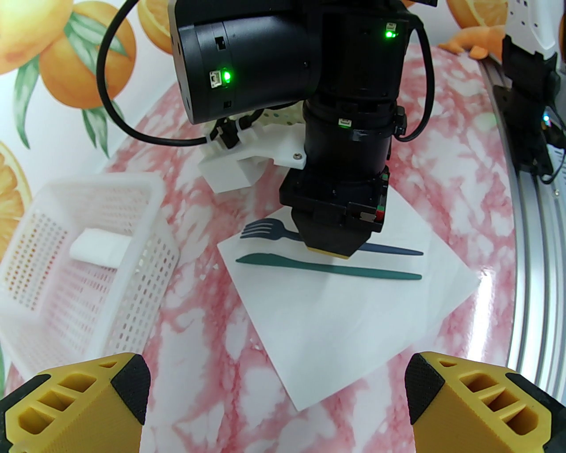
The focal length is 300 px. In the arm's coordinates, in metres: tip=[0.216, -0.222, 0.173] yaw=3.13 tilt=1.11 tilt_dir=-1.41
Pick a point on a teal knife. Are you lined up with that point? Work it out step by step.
Teal knife: pixel (327, 268)
Where the gripper would land if lowered straight down: (327, 389)
Gap right in the picture ≈ 0.011 m
Gap up in the picture ≈ 0.115 m
Picture right, in the arm's axes = (cos(yaw), sin(yaw)) = (cos(3.13), sin(3.13)) = (-1.000, 0.012)
Picture up, in the arm's axes = (-sin(yaw), cos(yaw)) = (-0.012, -1.000)
Move = gap right · picture right + gap up · picture up = 0.011 · (-1.000, 0.012) + 0.115 · (-0.012, -1.000) = (-0.012, -0.115) m
New position = tip + move = (0.216, -0.222) + (-0.012, -0.115) = (0.204, -0.337) m
Length of the move = √((-0.012)² + (-0.115)²) = 0.116 m
Lined up (within 0.02 m)? 0.116 ≥ 0.02, so no
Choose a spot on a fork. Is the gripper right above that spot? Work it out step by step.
Fork: pixel (265, 229)
Where the gripper would land if lowered straight down: (327, 389)
Gap right in the picture ≈ -0.052 m
Gap up in the picture ≈ 0.173 m
Picture right, in the arm's axes = (cos(yaw), sin(yaw)) = (cos(3.13), sin(3.13)) = (-1.000, 0.012)
Picture up, in the arm's axes = (-sin(yaw), cos(yaw)) = (-0.012, -1.000)
Move = gap right · picture right + gap up · picture up = -0.052 · (-1.000, 0.012) + 0.173 · (-0.012, -1.000) = (0.050, -0.174) m
New position = tip + move = (0.216, -0.222) + (0.050, -0.174) = (0.266, -0.396) m
Length of the move = √(0.050² + (-0.174)²) = 0.181 m
Lined up (within 0.02 m)? 0.181 ≥ 0.02, so no
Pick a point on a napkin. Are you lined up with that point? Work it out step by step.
Napkin: pixel (345, 318)
Where the gripper would land if lowered straight down: (327, 389)
Gap right in the picture ≈ 0.021 m
Gap up in the picture ≈ 0.062 m
Picture right, in the arm's axes = (cos(yaw), sin(yaw)) = (cos(3.13), sin(3.13)) = (-1.000, 0.012)
Picture up, in the arm's axes = (-sin(yaw), cos(yaw)) = (-0.012, -1.000)
Move = gap right · picture right + gap up · picture up = 0.021 · (-1.000, 0.012) + 0.062 · (-0.012, -1.000) = (-0.022, -0.062) m
New position = tip + move = (0.216, -0.222) + (-0.022, -0.062) = (0.194, -0.284) m
Length of the move = √((-0.022)² + (-0.062)²) = 0.066 m
Lined up (within 0.02 m)? 0.066 ≥ 0.02, so no
